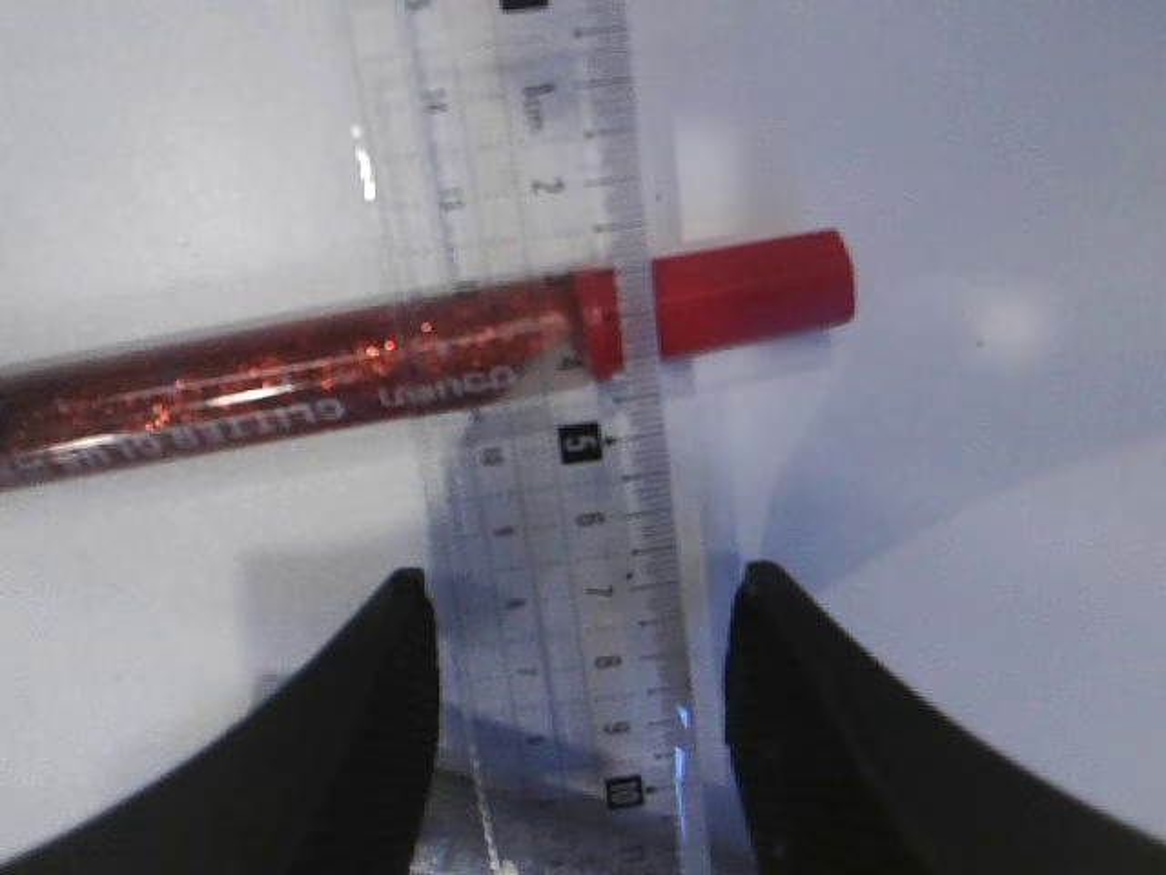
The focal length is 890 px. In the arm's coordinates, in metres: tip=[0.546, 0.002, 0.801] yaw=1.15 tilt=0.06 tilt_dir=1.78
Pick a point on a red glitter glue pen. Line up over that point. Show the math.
Red glitter glue pen: at (290, 383)
Where the gripper would land: (578, 589)
Offset right in the image ≈ -0.034 m
Offset up in the image ≈ 0.032 m
Image right, in the arm's axes = (cos(yaw), sin(yaw)) = (cos(1.15), sin(1.15)) = (0.408, 0.913)
Image up, in the arm's axes = (-sin(yaw), cos(yaw)) = (-0.913, 0.408)
Move = offset right × image right + offset up × image up = -0.034 × (0.408, 0.913) + 0.032 × (-0.913, 0.408) = (-0.043, -0.018) m
New position = tip + move = (0.546, 0.002) + (-0.043, -0.018) = (0.503, -0.016) m
Length of the move = √((-0.043)² + (-0.018)²) = 0.047 m
Lined up to begin with (within 0.02 m)? 0.047 ≥ 0.02, so no
